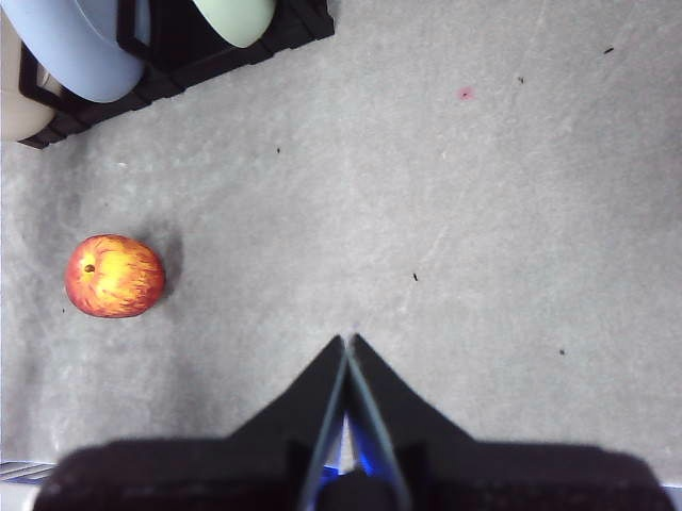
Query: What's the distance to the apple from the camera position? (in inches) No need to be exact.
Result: 15
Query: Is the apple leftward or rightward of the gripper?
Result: left
